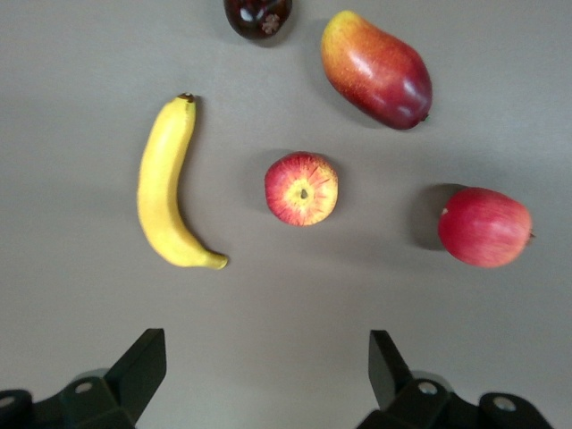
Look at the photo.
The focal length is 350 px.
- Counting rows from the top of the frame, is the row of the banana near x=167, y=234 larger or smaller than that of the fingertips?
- The row number is smaller for the banana near x=167, y=234.
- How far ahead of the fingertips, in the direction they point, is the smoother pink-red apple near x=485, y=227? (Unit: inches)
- 5.8 in ahead.
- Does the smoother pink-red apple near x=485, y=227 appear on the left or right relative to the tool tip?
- Right, I think.
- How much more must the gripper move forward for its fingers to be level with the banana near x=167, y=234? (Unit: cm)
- Around 21.1 cm to go.
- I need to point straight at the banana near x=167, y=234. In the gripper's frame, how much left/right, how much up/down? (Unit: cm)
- Shift 12.1 cm left and 2.6 cm up.
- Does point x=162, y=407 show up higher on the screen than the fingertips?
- No.
